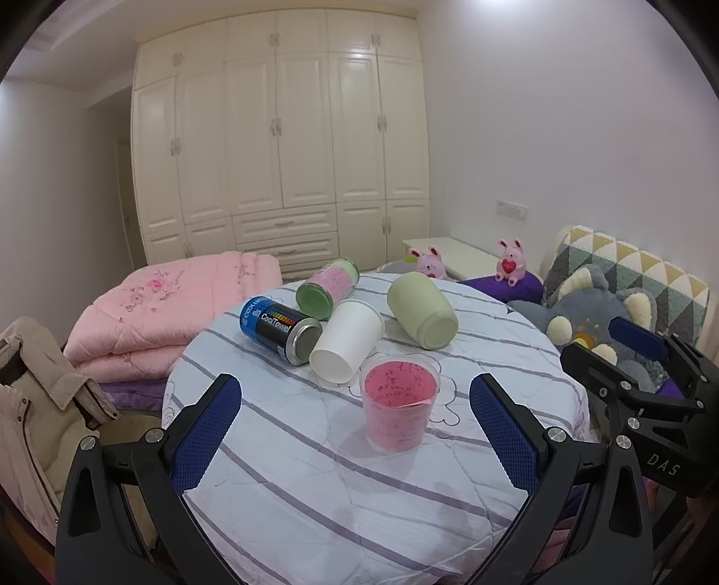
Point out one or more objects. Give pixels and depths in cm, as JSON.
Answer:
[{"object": "blue can", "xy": [281, 329], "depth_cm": 32.2}, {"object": "pink cup", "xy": [399, 412], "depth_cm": 18.5}, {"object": "pale green cup", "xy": [423, 317], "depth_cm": 33.4}, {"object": "grey plush toy", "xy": [580, 315], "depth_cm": 60.9}, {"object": "white paper cup", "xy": [348, 340], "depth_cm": 29.6}, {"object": "pink-and-green can", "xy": [328, 290], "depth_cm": 41.7}]

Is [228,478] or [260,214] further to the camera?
[260,214]

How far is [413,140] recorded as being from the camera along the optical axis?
1908mm

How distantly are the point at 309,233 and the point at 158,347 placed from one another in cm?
146.6

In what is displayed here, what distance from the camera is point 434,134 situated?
5.918 feet

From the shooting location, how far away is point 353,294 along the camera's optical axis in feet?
1.697

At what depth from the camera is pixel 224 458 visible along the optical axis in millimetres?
201

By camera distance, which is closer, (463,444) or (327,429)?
(463,444)

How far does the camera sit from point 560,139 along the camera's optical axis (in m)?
0.819

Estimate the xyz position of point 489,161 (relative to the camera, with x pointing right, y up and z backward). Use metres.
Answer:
(0.790, 0.785, -1.334)

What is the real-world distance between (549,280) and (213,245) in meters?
2.081

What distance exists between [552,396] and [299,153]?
2005mm

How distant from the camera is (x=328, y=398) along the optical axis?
0.926ft

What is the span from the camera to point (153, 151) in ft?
4.763

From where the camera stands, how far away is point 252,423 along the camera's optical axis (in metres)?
0.247

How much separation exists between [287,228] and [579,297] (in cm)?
184.9

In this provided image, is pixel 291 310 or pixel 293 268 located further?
pixel 293 268

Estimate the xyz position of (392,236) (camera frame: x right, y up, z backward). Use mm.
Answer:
(310, 484, -2189)
